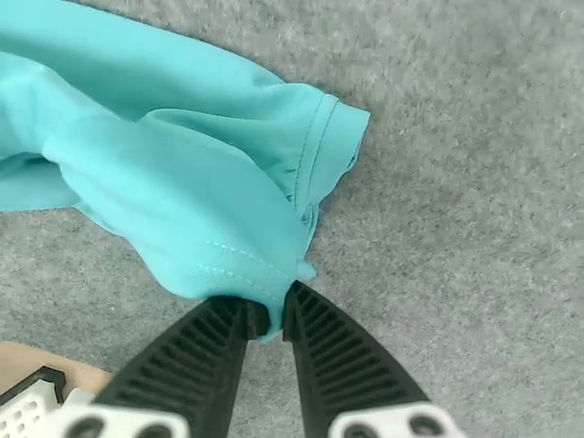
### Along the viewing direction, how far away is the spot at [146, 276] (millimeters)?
257 mm or so.

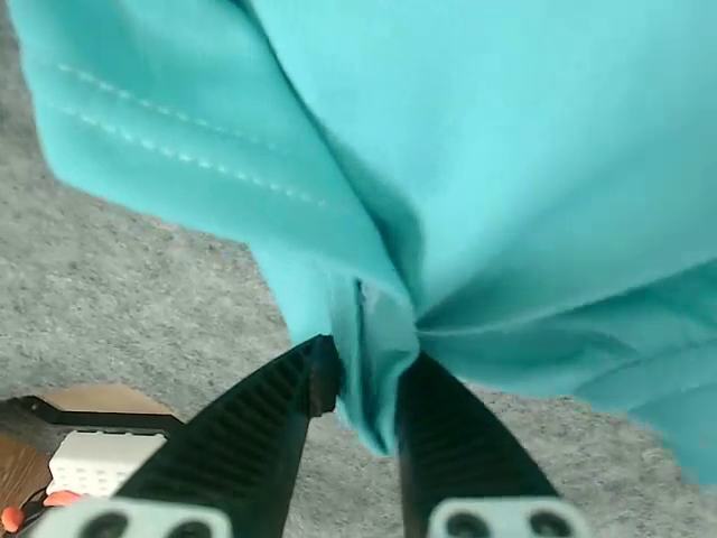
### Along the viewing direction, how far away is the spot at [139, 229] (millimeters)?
141 mm or so.

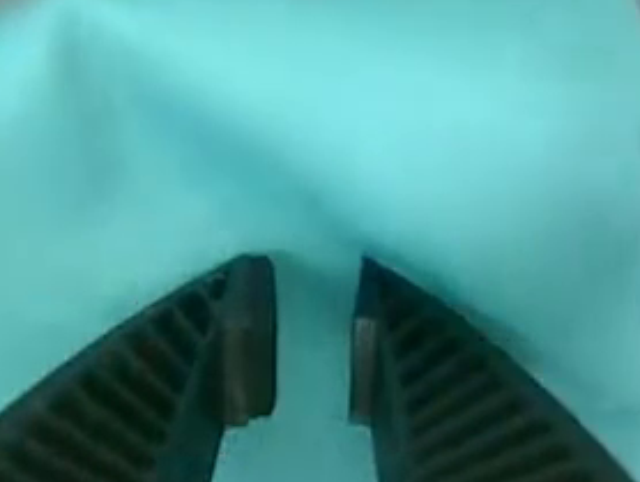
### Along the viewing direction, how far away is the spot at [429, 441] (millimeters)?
102 mm or so.

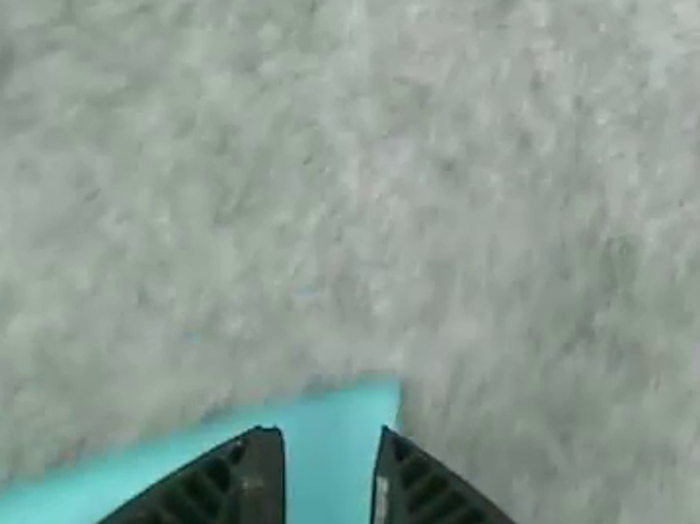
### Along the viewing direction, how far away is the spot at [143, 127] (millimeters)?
153 mm or so.

